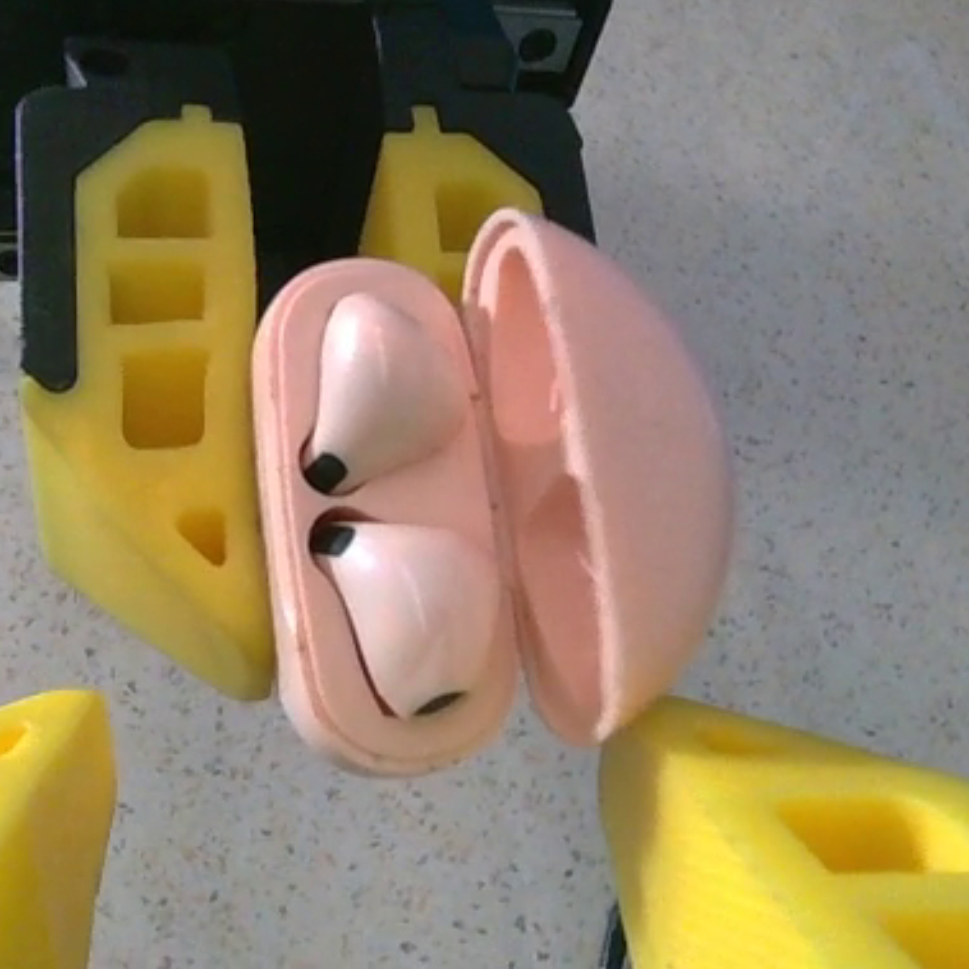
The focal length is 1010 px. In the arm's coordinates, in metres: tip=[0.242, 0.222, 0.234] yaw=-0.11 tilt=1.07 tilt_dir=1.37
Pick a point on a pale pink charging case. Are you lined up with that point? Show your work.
Pale pink charging case: pixel (315, 645)
Going straight down, the gripper lands at: (353, 740)
Offset right in the picture ~ -0.005 m
Offset up in the picture ~ 0.006 m
Picture right, in the arm's axes = (cos(yaw), sin(yaw)) = (cos(-0.11), sin(-0.11)) = (0.994, -0.110)
Picture up, in the arm's axes = (-sin(yaw), cos(yaw)) = (0.110, 0.994)
Move = offset right * picture right + offset up * picture up = -0.005 * (0.994, -0.110) + 0.006 * (0.110, 0.994) = (-0.004, 0.007) m
Goal = tip + move = (0.242, 0.222) + (-0.004, 0.007) = (0.238, 0.229) m
Distance to move = sqrt((-0.004)**2 + 0.007**2) = 0.008 m
Lined up (within 0.02 m)? 0.008 < 0.02, so yes
